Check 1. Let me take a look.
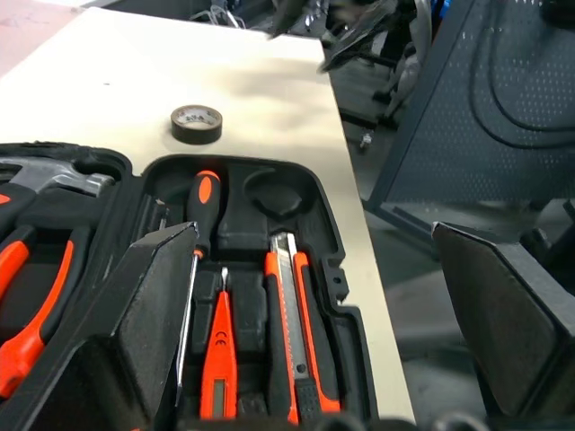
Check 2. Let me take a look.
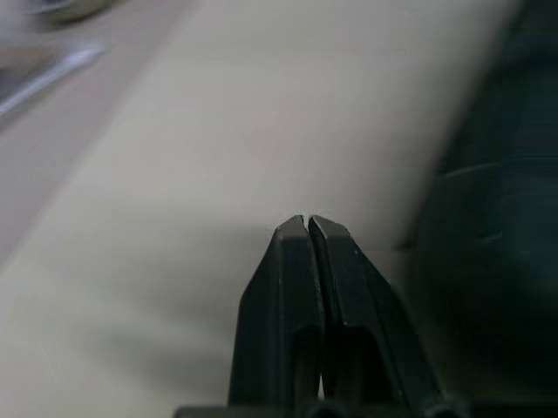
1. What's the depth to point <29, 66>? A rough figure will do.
About 23 cm.
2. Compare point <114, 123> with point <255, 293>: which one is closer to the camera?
Point <255, 293>.
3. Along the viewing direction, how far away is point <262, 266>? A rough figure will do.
About 7 cm.
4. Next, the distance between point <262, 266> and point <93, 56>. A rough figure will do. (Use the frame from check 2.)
About 24 cm.
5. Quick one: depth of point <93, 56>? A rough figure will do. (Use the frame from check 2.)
About 24 cm.
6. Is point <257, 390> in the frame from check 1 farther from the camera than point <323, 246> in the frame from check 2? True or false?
True.
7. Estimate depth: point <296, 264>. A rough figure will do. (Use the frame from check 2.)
About 7 cm.
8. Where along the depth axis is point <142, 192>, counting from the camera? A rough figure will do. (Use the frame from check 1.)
About 25 cm.
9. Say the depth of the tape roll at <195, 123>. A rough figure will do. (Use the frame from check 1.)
About 37 cm.
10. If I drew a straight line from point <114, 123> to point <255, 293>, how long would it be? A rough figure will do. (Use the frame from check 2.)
About 16 cm.
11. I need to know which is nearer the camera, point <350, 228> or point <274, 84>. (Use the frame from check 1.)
Point <350, 228>.
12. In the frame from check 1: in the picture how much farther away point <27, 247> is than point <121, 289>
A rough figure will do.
About 15 cm.
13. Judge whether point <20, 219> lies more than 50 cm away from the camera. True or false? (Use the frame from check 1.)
False.
